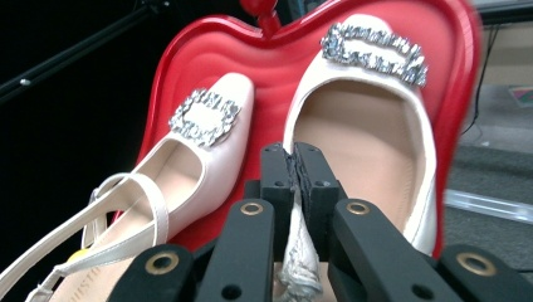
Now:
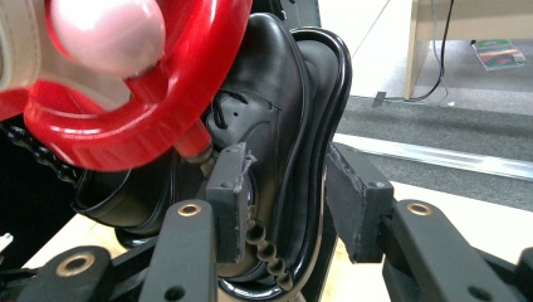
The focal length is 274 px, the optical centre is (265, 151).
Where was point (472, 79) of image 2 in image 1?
[505, 117]
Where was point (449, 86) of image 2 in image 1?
[481, 123]
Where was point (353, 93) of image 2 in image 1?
hidden
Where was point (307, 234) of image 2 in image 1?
out of view
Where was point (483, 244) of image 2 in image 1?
out of view
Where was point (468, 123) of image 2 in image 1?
[505, 166]
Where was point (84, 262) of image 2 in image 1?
on the gripper
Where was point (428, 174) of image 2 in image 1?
[466, 222]
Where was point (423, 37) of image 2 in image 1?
hidden
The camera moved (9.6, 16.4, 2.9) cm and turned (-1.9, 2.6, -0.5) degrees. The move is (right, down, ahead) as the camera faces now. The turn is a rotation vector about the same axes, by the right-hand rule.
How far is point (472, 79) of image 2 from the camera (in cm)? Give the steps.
Same point in image 1: (505, 117)
Lens distortion: small
Corrected for the turn = (505, 117) rotated by (1.9, -2.6, 0.5) degrees = (485, 111)
Shift in y = 111 - 79 = 32 px
Pixels from centre = 111 - 151 = -40 px
Depth = (focal length * move down - pixels from centre * move ahead) / shift = (274 * 16.4 - (-40) * 2.9) / 32 = (4493.6 - (-116)) / 32 = 4609.6 / 32 = 144.1 cm
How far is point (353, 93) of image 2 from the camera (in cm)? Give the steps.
Same point in image 1: hidden, so can't triangulate
Depth ~ 163.7 cm
